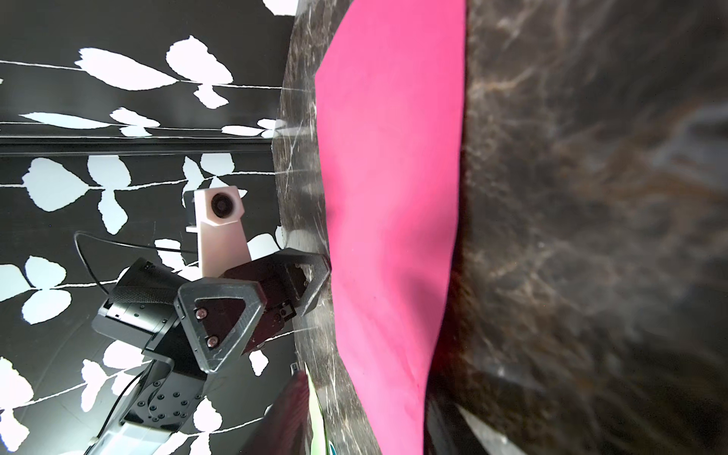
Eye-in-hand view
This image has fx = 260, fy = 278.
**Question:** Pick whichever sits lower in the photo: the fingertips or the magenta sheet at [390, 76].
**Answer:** the fingertips

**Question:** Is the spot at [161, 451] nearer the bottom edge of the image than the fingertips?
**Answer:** yes

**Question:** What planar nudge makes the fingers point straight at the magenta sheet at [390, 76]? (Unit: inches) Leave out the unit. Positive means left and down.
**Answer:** (-0.4, -3.7)

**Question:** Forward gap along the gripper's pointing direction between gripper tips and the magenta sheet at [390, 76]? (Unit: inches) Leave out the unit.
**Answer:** 1.5

